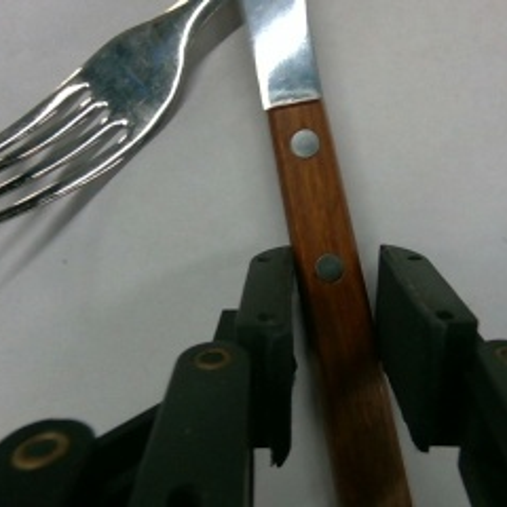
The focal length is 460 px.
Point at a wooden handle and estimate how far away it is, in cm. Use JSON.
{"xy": [364, 448], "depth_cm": 8.8}
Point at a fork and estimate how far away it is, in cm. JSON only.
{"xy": [85, 132], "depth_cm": 10.9}
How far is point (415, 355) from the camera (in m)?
0.07
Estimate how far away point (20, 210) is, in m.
0.11
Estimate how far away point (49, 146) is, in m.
0.11
